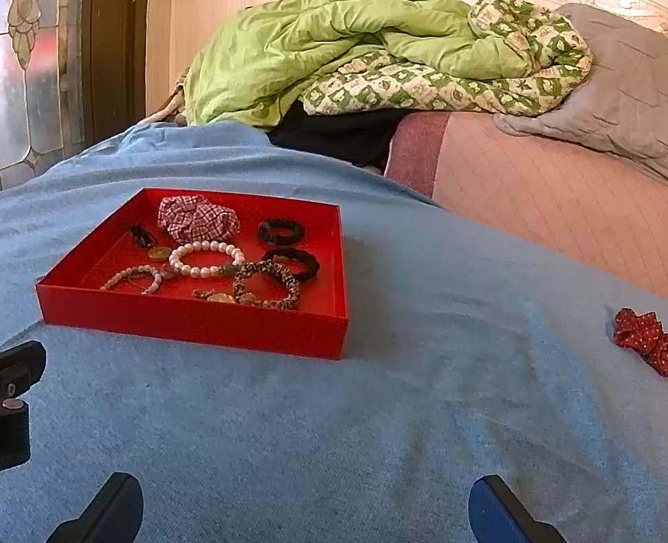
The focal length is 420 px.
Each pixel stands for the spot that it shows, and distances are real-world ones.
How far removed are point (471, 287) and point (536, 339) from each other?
0.093 metres

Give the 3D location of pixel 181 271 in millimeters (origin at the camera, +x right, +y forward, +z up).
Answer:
(-134, 356, 3)

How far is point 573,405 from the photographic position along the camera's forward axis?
0.278 meters

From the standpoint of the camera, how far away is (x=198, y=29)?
111.7cm

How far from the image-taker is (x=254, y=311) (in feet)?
0.896

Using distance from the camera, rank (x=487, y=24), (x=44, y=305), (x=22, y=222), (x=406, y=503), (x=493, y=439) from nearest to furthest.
(x=406, y=503) → (x=493, y=439) → (x=44, y=305) → (x=22, y=222) → (x=487, y=24)

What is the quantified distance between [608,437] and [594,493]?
0.214 ft

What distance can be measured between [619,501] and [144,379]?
322mm

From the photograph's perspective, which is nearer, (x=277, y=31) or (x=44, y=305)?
(x=44, y=305)

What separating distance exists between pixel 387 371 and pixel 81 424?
0.205 meters

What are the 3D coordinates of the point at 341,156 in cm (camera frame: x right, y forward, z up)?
(1.7, 80.3, 22.6)

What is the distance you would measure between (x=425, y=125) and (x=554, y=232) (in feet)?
0.948

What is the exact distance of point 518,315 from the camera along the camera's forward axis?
15.34 inches

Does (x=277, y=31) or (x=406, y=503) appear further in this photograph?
(x=277, y=31)

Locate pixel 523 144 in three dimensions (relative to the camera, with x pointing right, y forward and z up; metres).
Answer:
(0.321, 0.651, 0.231)

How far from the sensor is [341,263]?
13.94 inches

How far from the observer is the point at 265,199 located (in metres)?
0.477

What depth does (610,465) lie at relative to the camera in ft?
0.735

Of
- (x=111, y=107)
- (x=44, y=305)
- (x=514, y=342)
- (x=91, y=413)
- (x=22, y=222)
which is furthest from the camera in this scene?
(x=111, y=107)

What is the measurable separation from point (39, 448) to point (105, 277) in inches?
7.49

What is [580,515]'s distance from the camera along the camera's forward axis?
18.6 centimetres

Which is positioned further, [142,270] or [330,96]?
[330,96]

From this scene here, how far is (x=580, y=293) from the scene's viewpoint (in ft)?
1.543
